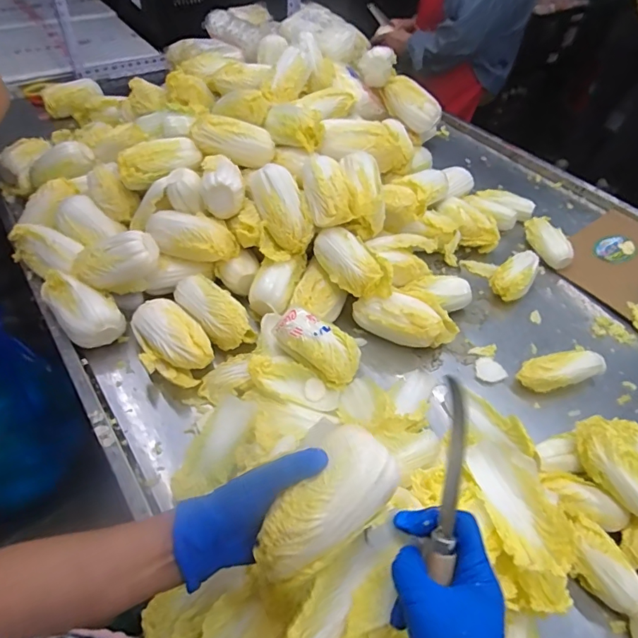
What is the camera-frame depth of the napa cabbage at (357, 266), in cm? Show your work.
Edges: (318, 233), (388, 295)
True size parallel to the image plane ≈ 14.8 cm
Size in the image = √((388 − 318)² + (295 − 233)²) = 94 px
Focal length ≈ 460 px
Distance from the camera = focal length × true size / size in the image = 460 × 14.8 / 94 = 72.4 cm
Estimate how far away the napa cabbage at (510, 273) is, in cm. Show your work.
Edges: (536, 254), (498, 297)
True size parallel to the image plane ≈ 10.3 cm
Size in the image = √((536 − 498)² + (297 − 254)²) = 57 px
Distance from the camera = focal length × true size / size in the image = 460 × 10.3 / 57 = 83.1 cm
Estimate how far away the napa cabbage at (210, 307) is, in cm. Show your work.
Edges: (187, 277), (247, 343)
True size parallel to the image plane ≈ 13.9 cm
Size in the image = √((247 − 187)² + (343 − 277)²) = 89 px
Distance from the camera = focal length × true size / size in the image = 460 × 13.9 / 89 = 71.8 cm
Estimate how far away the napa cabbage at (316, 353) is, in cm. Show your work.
Edges: (281, 316), (356, 374)
True size parallel to the image plane ≈ 13.7 cm
Size in the image = √((356 − 281)² + (374 − 316)²) = 95 px
Distance from the camera = focal length × true size / size in the image = 460 × 13.7 / 95 = 66.3 cm
